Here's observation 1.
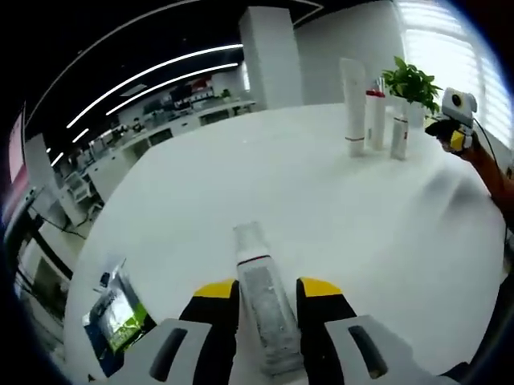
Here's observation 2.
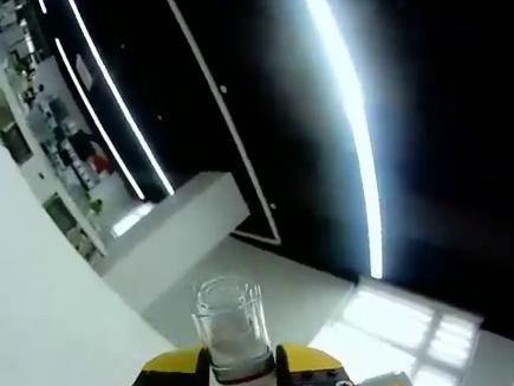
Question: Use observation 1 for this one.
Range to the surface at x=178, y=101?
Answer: As far as I can tell, the surface at x=178, y=101 is 392.2 centimetres from the camera.

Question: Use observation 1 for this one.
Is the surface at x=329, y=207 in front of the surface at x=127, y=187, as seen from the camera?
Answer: yes

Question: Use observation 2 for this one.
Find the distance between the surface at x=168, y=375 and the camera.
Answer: The surface at x=168, y=375 is at a depth of 7.0 centimetres.

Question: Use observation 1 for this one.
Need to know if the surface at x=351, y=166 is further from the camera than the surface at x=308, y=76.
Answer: no

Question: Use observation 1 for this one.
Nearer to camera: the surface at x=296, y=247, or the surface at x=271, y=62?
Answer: Between the surface at x=296, y=247 and the surface at x=271, y=62, the one closer to the camera is the surface at x=296, y=247.

